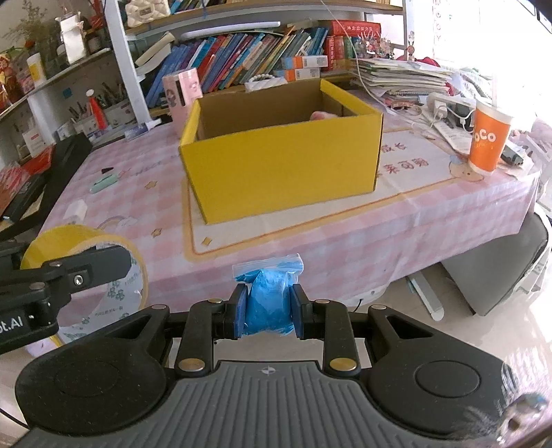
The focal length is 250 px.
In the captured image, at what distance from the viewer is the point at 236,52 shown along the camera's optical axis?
677 millimetres

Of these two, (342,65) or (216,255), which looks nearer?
(216,255)

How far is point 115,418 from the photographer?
0.035 metres

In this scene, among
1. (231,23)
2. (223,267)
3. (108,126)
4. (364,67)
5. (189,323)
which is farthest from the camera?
(108,126)

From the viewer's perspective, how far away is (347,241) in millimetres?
308

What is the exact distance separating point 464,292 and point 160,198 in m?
1.196

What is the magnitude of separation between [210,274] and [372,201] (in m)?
0.233

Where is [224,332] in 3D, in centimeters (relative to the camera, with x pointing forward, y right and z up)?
(9.0, -1.5, -3.8)

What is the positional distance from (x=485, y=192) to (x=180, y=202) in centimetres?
51.9

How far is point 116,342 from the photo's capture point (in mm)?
59

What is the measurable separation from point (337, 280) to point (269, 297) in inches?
10.00

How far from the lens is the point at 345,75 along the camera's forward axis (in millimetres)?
746

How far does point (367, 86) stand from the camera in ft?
1.992

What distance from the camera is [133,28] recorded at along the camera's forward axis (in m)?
0.486

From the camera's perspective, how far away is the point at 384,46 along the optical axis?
69.1 cm

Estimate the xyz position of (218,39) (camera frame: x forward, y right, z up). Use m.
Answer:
(0.633, -0.149, 0.590)

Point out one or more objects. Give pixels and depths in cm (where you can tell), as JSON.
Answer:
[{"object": "open yellow cardboard box", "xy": [283, 165], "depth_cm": 29.1}, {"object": "orange paper cup", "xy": [488, 141]}, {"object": "mint green eraser", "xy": [104, 183], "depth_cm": 46.4}, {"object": "pink checked tablecloth", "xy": [431, 221], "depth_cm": 33.1}]

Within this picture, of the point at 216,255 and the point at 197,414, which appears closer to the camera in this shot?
the point at 197,414
